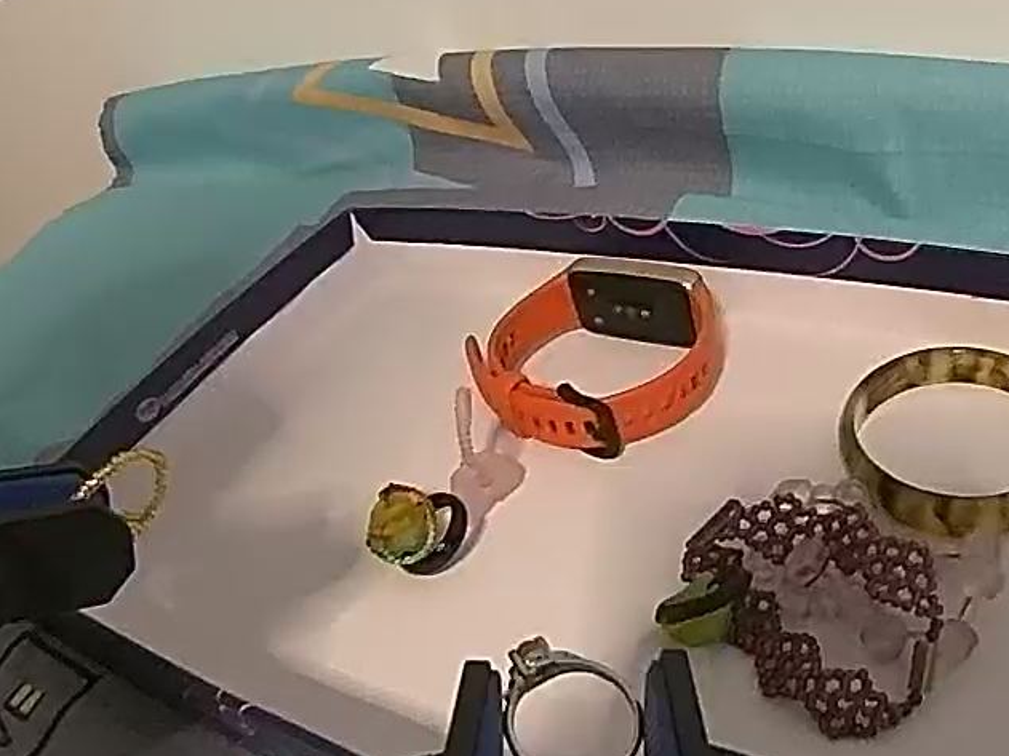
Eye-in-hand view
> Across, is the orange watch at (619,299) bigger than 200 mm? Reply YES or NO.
NO
